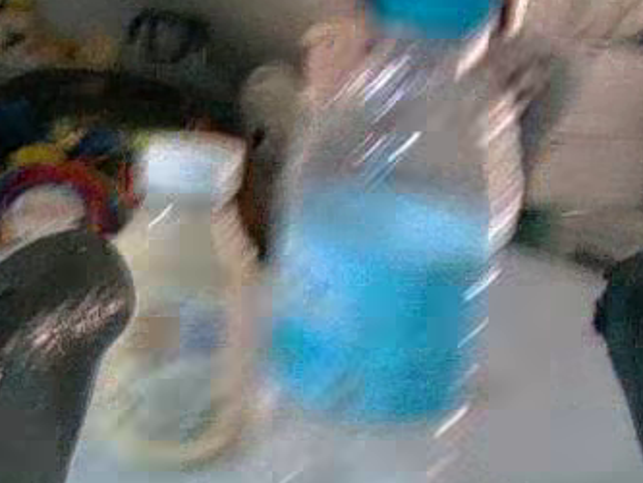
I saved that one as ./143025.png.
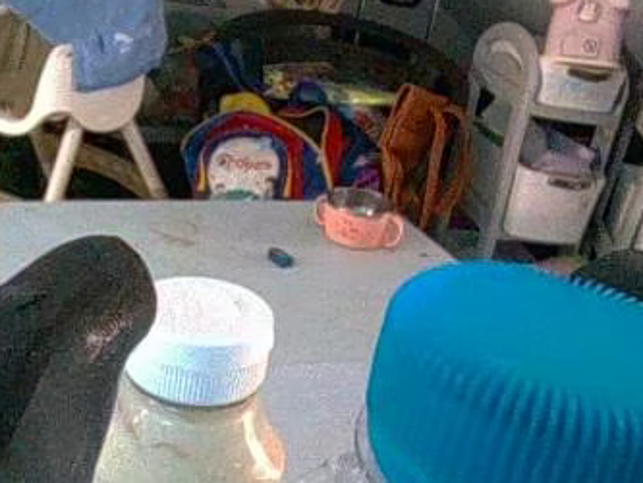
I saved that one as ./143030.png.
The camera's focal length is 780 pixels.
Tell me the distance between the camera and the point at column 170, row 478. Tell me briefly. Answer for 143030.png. 20.0 cm, roughly.
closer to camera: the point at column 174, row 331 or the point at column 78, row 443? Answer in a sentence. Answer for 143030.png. The point at column 78, row 443 is closer to the camera.
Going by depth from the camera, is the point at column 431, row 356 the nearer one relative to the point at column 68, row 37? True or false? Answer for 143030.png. True.
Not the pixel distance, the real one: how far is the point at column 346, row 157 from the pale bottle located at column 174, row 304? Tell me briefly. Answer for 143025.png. 11.9 cm or so.
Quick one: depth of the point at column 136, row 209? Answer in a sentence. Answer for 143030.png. It's about 116.3 cm away.
